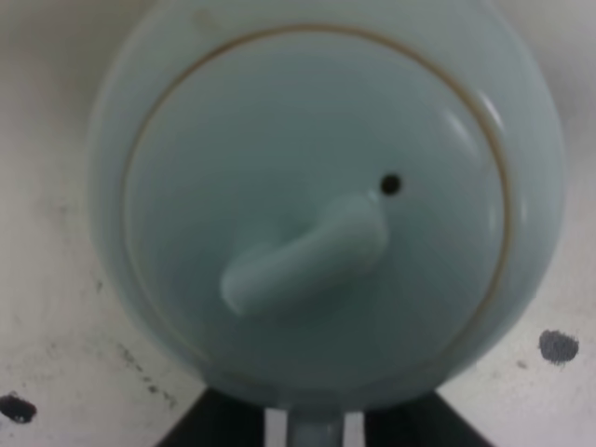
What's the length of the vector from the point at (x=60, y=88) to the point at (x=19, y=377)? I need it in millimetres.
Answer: Looks like 86 millimetres.
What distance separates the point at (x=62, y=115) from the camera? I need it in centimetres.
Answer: Close to 14.3 centimetres.
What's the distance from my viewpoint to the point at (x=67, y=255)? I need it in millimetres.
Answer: I'd say 155 millimetres.
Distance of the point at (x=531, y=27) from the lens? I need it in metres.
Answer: Roughly 0.128 metres.
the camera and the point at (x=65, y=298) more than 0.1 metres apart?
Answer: yes
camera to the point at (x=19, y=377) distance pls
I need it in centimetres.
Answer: Its depth is about 16.8 centimetres.
